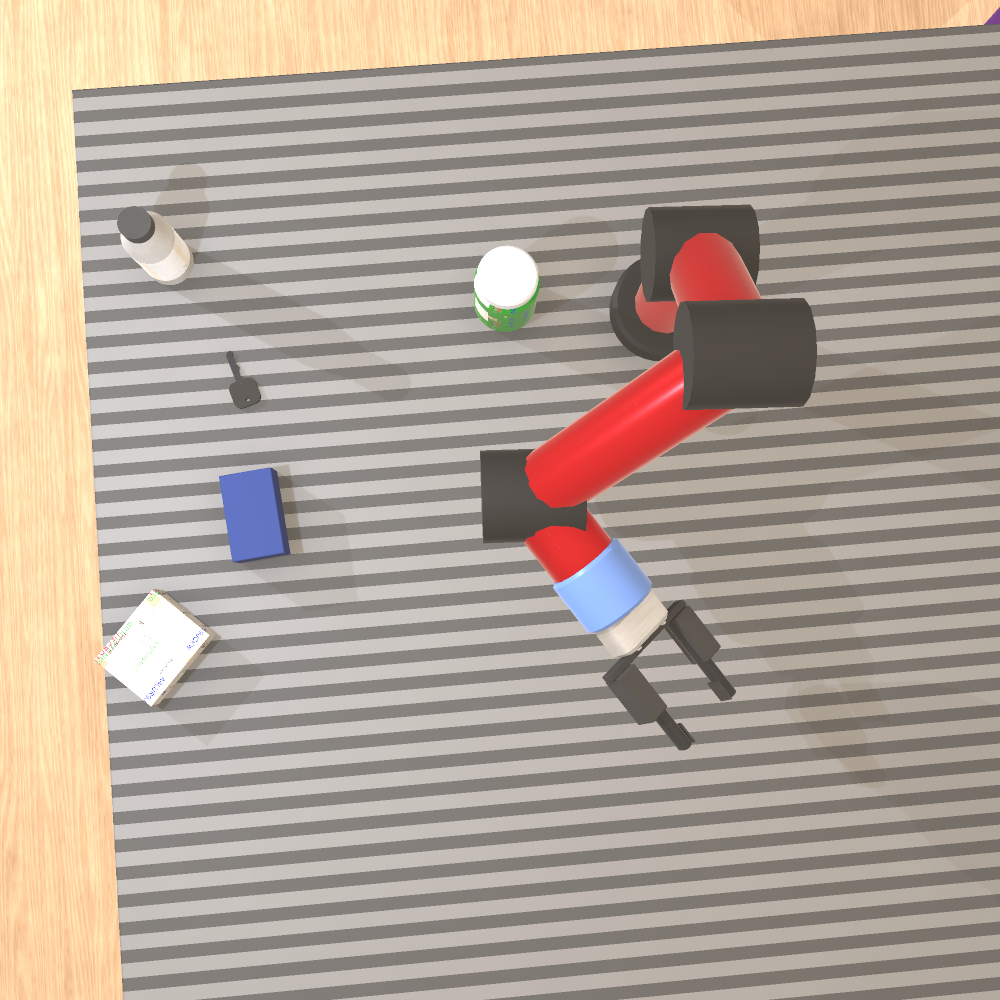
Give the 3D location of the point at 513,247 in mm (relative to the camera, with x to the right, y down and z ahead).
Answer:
(12, -231, 1011)

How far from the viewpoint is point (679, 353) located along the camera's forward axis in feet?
2.60

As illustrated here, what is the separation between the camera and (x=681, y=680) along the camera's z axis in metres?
1.08

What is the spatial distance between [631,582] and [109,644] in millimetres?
499

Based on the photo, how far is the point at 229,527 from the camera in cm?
104.4

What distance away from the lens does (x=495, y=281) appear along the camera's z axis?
1.01 metres

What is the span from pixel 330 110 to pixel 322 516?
0.41 meters

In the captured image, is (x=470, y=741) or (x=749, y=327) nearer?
(x=749, y=327)

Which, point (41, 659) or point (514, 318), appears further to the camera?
point (41, 659)

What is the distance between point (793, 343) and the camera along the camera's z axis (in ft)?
2.45

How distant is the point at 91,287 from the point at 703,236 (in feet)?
1.99

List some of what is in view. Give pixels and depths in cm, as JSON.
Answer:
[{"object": "box", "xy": [155, 647], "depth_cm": 104.1}, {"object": "bottle", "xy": [155, 245], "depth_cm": 100.7}]

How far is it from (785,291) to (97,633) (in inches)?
46.75

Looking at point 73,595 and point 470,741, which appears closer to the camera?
point 470,741

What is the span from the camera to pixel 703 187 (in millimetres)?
1121

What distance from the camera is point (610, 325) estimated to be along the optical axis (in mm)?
1106

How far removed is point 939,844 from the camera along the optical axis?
3.512 feet

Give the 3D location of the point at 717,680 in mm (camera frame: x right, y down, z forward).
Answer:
(186, 154, 945)
